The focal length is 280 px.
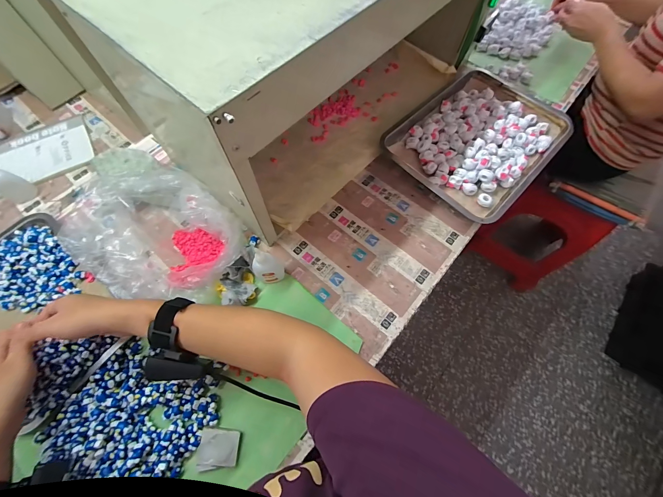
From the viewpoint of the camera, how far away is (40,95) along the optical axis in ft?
2.01

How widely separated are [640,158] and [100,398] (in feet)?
3.67

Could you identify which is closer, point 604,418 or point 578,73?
point 578,73

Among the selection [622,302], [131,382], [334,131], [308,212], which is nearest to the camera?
[131,382]

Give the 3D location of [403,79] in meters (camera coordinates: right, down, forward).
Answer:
(0.163, -0.381, 0.642)

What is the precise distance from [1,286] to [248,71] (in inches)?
21.47

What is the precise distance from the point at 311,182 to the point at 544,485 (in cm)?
112.5

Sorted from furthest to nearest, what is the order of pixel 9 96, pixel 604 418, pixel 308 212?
1. pixel 604 418
2. pixel 9 96
3. pixel 308 212

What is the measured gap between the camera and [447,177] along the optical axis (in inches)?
20.61

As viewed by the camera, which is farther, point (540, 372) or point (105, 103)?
point (540, 372)

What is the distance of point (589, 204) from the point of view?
757 millimetres

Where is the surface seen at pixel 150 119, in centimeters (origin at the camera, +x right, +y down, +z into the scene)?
(-40.6, -29.0, 63.6)

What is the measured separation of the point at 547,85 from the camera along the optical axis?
0.66 meters

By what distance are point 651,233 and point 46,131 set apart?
2023mm

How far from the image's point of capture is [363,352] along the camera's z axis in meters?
0.42

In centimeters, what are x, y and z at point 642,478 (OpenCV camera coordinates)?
(88.2, 65.3, 80.6)

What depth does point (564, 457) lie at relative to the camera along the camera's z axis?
0.87 m

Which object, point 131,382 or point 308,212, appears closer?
point 131,382

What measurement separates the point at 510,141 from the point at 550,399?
2.915ft

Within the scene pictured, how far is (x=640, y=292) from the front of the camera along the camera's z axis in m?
1.01

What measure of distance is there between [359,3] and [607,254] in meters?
1.38

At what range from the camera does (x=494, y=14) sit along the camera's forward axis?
69.6 centimetres

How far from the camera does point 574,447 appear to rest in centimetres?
87.5
